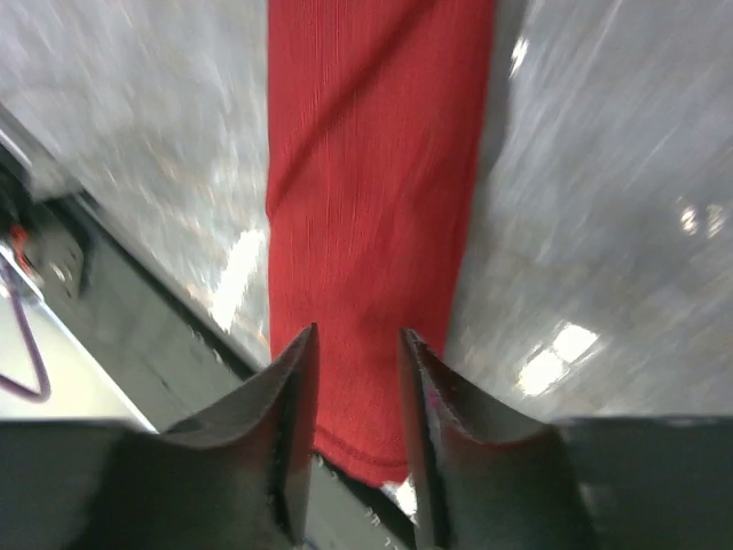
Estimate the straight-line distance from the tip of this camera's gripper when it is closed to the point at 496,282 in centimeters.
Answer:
6.2

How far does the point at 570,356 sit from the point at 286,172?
0.432 ft

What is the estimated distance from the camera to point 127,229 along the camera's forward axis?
0.976ft

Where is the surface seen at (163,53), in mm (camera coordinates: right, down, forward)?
(-105, -117, 232)

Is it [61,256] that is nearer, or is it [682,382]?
[682,382]

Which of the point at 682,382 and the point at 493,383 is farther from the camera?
the point at 493,383

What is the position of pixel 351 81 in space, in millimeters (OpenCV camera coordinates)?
(-5, -69, 159)

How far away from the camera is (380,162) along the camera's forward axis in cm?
16.5

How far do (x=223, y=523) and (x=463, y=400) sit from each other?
0.162 feet

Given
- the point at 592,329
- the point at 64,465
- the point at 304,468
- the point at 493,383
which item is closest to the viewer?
the point at 64,465

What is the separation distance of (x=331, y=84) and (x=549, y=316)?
0.12 m

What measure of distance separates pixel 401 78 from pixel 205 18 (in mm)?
119

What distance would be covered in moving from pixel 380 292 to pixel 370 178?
4.4cm

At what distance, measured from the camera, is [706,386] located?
0.485ft

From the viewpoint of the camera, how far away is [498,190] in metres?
0.16

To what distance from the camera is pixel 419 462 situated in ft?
0.29

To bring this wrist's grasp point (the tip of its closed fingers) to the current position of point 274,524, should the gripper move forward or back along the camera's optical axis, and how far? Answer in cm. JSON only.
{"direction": "back", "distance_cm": 8.0}

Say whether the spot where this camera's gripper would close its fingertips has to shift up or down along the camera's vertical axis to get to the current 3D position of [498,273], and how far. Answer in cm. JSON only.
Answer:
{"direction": "up", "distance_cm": 2.2}

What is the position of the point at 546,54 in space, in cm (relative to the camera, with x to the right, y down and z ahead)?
(5.9, -7.2, 14.4)

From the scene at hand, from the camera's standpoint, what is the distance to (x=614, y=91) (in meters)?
0.14

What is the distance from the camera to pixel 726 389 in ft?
0.47

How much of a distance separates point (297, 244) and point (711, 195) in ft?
0.47

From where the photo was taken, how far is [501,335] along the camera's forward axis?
7.11 inches

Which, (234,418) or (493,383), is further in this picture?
(493,383)

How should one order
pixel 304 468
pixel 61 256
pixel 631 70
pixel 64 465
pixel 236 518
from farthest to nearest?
pixel 61 256 > pixel 631 70 > pixel 304 468 > pixel 236 518 > pixel 64 465

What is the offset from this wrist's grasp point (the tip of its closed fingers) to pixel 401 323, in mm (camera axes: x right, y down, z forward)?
(17, -2, 31)

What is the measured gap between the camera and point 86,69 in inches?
10.64
